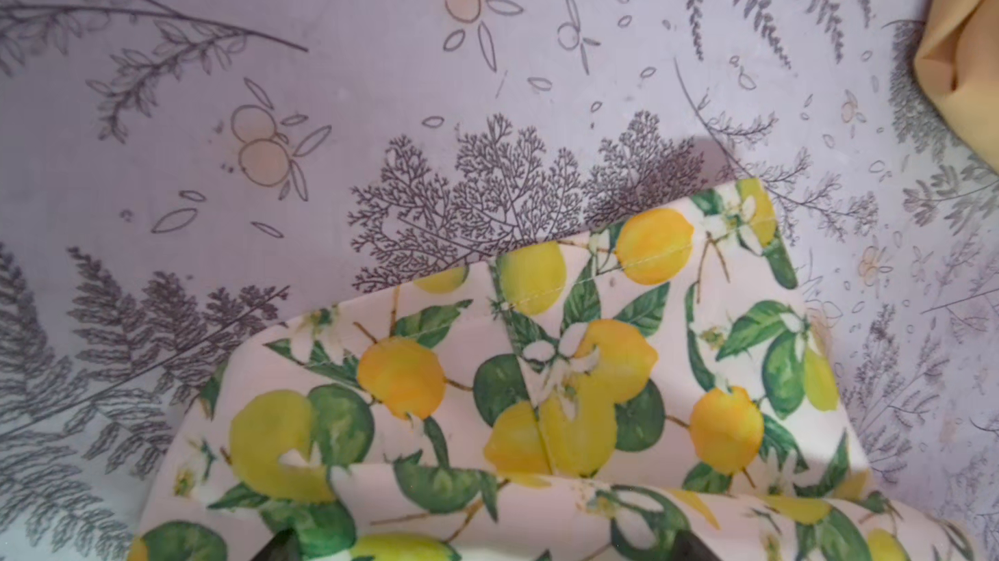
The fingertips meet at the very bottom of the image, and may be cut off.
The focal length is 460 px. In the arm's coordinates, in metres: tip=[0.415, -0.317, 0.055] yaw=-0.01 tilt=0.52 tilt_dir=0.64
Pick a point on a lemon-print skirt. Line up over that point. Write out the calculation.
Lemon-print skirt: at (486, 430)
Where the gripper would land: (424, 459)
Offset right in the picture ≈ 0.011 m
Offset up in the picture ≈ 0.012 m
Picture right, in the arm's axes = (cos(yaw), sin(yaw)) = (cos(-0.01), sin(-0.01)) = (1.000, -0.010)
Picture up, in the arm's axes = (-sin(yaw), cos(yaw)) = (0.010, 1.000)
Move = offset right · picture right + offset up · picture up = 0.011 · (1.000, -0.010) + 0.012 · (0.010, 1.000) = (0.011, 0.012) m
Goal = tip + move = (0.415, -0.317) + (0.011, 0.012) = (0.426, -0.305) m
Length of the move = √(0.011² + 0.012²) = 0.016 m
Already lined up (within 0.02 m)? 0.016 < 0.02, so yes
